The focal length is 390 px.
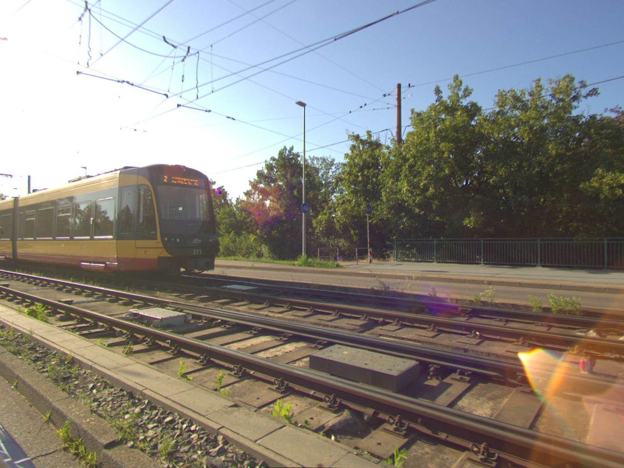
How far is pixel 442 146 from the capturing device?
64.9 ft

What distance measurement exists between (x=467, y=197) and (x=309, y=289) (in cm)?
1224

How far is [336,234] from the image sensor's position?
89.1ft

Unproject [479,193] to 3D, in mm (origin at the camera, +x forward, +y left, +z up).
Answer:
(20796, -8813, 2066)

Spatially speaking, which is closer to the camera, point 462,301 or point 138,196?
point 462,301

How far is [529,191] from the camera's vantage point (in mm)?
20046

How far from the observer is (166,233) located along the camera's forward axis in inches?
406

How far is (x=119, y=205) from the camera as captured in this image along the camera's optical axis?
1574 cm

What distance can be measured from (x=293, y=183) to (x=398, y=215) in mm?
12426

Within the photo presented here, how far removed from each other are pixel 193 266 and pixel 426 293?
6.40 metres

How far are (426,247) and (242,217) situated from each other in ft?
52.0

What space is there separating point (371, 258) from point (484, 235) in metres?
7.19

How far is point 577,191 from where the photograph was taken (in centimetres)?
1755

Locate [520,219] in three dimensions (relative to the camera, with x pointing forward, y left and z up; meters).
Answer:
(18.89, -9.90, 0.67)

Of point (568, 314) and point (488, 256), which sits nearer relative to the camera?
point (568, 314)

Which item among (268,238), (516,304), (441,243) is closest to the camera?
(516,304)

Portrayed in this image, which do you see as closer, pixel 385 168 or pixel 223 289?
pixel 223 289

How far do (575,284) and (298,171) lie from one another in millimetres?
23973

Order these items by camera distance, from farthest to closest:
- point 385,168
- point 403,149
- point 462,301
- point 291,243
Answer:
point 291,243, point 385,168, point 403,149, point 462,301

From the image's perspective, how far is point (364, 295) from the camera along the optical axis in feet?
31.2

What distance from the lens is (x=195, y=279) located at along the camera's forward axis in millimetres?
11552

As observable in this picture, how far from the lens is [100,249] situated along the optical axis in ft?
40.1

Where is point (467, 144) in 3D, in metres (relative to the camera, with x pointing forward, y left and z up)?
(21.18, -8.36, 4.68)
